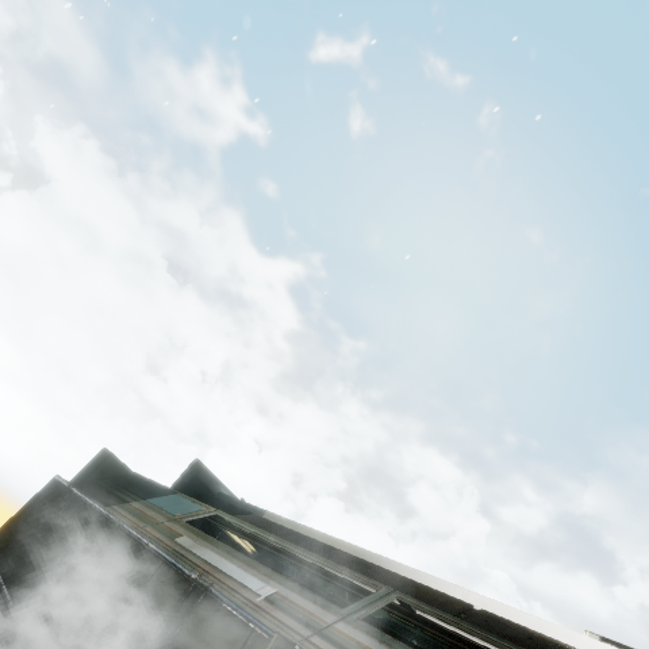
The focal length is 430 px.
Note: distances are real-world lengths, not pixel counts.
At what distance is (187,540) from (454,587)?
3769 mm

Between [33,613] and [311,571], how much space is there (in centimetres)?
347

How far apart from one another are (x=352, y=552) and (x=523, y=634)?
3.17 metres

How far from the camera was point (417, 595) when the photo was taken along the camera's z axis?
5543 millimetres

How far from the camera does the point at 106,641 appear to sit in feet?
14.0

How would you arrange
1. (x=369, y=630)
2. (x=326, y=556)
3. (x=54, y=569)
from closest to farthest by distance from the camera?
(x=369, y=630), (x=54, y=569), (x=326, y=556)

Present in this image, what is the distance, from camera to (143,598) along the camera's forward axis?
4477 mm

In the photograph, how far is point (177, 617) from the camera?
403cm

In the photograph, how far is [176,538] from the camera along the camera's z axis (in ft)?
18.8

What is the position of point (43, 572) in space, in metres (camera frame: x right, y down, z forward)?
(-3.81, 3.45, 5.93)

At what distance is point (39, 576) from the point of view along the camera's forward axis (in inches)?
232

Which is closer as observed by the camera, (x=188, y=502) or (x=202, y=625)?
(x=202, y=625)

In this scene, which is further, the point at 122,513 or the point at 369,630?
the point at 122,513

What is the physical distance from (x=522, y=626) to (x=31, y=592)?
623cm

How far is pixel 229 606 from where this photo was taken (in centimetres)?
381

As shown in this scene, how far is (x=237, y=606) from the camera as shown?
3.76 m

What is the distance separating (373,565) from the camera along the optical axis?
6.55m

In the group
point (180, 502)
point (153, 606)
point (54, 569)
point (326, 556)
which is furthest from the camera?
point (180, 502)

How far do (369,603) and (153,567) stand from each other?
245 cm

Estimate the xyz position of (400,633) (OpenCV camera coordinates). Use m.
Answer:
(1.45, 5.87, 7.83)

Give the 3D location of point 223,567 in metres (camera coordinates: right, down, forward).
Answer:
(-1.14, 2.82, 4.87)

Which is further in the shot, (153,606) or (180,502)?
(180,502)

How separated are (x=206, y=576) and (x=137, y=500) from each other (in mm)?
3416
